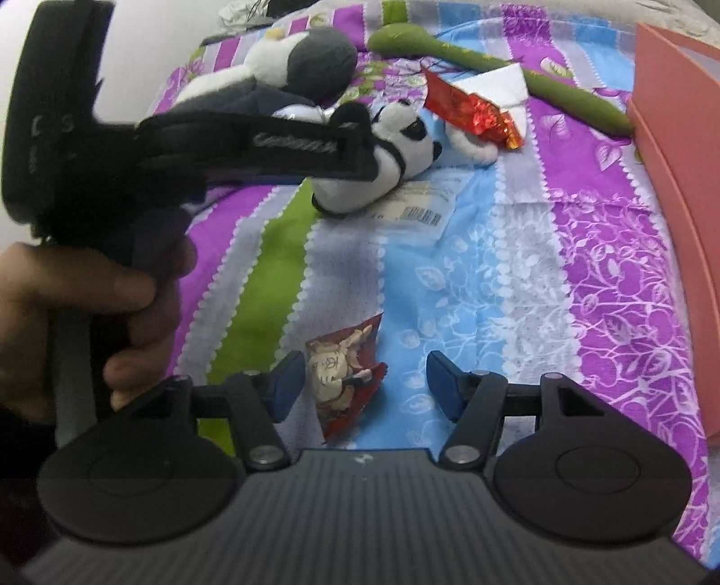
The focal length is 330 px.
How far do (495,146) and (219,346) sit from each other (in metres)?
0.260

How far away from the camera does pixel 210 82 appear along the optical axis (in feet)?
1.091

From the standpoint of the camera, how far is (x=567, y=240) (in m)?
0.178

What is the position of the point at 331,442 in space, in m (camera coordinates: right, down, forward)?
(-0.017, 0.083, 0.154)

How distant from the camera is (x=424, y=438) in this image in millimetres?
141

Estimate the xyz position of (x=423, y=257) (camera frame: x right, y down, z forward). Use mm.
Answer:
(35, -12, 203)

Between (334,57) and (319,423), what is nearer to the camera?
(319,423)

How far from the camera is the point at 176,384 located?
0.079m

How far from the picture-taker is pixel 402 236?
21.1 centimetres

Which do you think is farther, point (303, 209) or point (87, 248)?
point (303, 209)

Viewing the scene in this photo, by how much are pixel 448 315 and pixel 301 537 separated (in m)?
0.153

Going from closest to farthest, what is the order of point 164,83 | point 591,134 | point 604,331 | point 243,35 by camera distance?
point 604,331 → point 591,134 → point 243,35 → point 164,83

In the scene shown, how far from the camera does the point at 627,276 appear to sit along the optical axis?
14.5 cm

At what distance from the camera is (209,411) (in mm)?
83

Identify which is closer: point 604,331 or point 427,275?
point 604,331

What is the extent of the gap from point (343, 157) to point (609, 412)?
0.425 feet

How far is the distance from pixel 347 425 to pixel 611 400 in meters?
0.131

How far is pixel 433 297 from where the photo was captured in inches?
7.40

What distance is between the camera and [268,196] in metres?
0.312

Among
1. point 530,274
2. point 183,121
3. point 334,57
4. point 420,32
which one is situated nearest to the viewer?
point 183,121

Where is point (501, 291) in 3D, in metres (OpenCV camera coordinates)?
(0.076, 0.008, 0.178)

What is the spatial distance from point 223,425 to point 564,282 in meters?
0.206

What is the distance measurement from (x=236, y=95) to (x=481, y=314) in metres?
0.360
